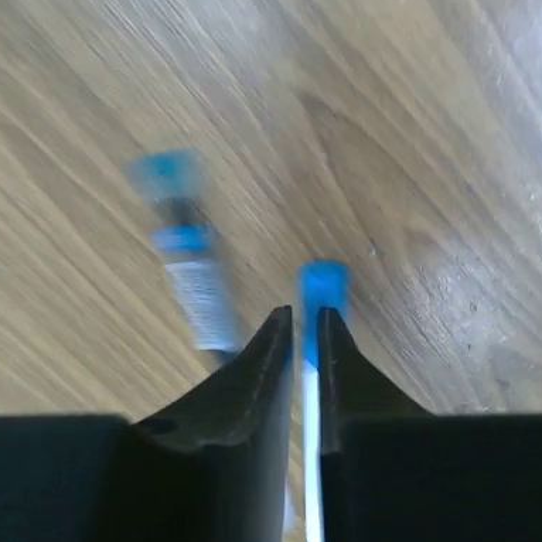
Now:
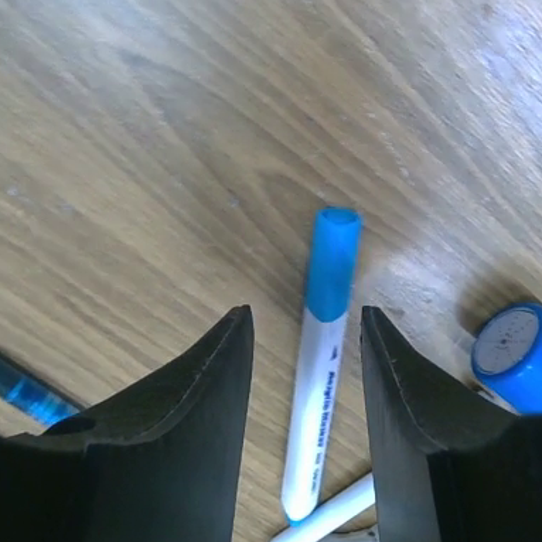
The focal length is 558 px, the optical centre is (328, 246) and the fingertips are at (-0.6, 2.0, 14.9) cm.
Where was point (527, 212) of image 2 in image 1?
out of view
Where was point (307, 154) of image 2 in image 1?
[458, 222]
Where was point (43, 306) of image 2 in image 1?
[160, 309]
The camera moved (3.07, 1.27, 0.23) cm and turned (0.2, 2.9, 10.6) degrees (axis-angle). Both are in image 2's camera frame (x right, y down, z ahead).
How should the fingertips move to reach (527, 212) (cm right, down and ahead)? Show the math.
In image 1: out of view, so can't triangulate
Depth ≈ 15.4 cm
Right of the camera = (x - centre x) · depth / focal length = (527 - 328) · 15.4 / 558 = 5.5 cm
Down from the camera = (y - centre y) · depth / focal length = (212 - 246) · 15.4 / 558 = -0.9 cm
Offset = (right, down, depth) - fingertips = (5.5, -0.9, 15.4) - (-0.6, 2.0, 14.9) = (6.1, -2.9, 0.5) cm
If I closed now, would that point be between the fingertips? no
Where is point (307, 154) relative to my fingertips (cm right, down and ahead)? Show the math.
In image 1: (458, 222)
Lens distortion: small
Without the rotation = (458, 222) rotated by (-0.2, -2.9, -10.6) degrees = (422, 204)
Parallax in x = 422 - 307 = 115 px
Pixels from centre = 422 - 328 = 94 px
Depth = (focal length · move right - pixels from centre · move ahead) / parallax = (558 · 3.07 - 94 · 0.23) / 115 = (1713.06 - 21.62) / 115 = 1691.44 / 115 = 14.7 cm
Right of the camera = (x - centre x) · depth / focal length = (307 - 328) · 14.7 / 558 = -0.6 cm
Down from the camera = (y - centre y) · depth / focal length = (154 - 246) · 14.7 / 558 = -2.4 cm
Offset = (right, down, depth) - fingertips = (-0.6, -2.4, 14.7) - (-0.6, 2.0, 14.9) = (0.0, -4.4, -0.2) cm
If I closed now, would that point be between the fingertips? no
